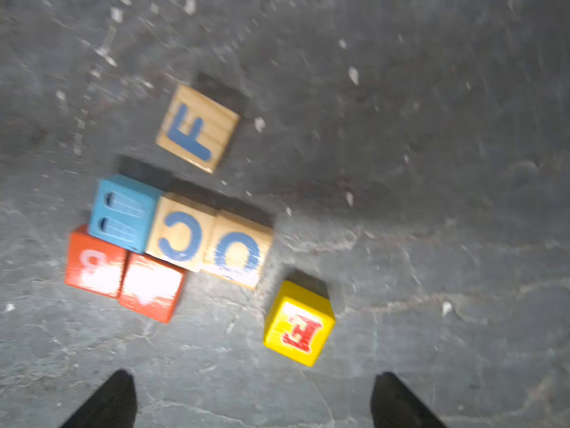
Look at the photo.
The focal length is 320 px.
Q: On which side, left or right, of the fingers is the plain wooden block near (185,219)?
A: Left.
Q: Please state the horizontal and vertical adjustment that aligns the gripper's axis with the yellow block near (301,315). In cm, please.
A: Right: 2.1 centimetres, down: 3.0 centimetres.
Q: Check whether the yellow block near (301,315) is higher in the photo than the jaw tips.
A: Yes.
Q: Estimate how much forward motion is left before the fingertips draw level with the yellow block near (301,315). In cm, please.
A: 5.8 centimetres.
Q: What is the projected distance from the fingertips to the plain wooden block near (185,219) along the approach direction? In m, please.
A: 0.076 metres.
